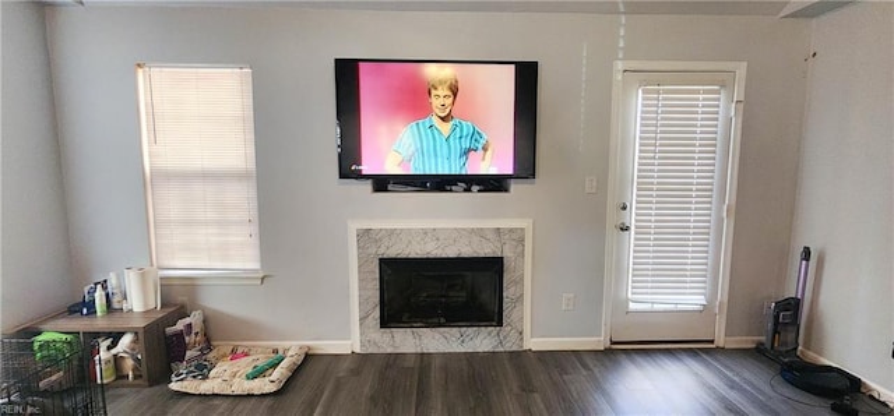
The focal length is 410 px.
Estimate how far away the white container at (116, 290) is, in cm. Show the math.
Endpoints: (114, 271), (118, 309)
Physical size ≈ 25.4 cm
Apparent size = √((118 − 114)² + (309 − 271)²) = 38 px
Depth = focal length × physical size ÷ apparent size = 410 × 25.4 ÷ 38 = 274.1 cm
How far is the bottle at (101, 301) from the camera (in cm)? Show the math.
Endpoints: (99, 283), (102, 315)
Physical size ≈ 20.7 cm
Apparent size = √((102 − 99)² + (315 − 283)²) = 32 px
Depth = focal length × physical size ÷ apparent size = 410 × 20.7 ÷ 32 = 265.2 cm
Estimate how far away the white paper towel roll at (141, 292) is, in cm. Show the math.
Endpoints: (141, 267), (141, 312)
Physical size ≈ 29.4 cm
Apparent size = 312 − 267 = 45 px
Depth = focal length × physical size ÷ apparent size = 410 × 29.4 ÷ 45 = 267.9 cm
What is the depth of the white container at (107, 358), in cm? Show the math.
Endpoints: (102, 338), (107, 383)
Physical size ≈ 28.2 cm
Apparent size = √((107 − 102)² + (383 − 338)²) = 45 px
Depth = focal length × physical size ÷ apparent size = 410 × 28.2 ÷ 45 = 256.9 cm
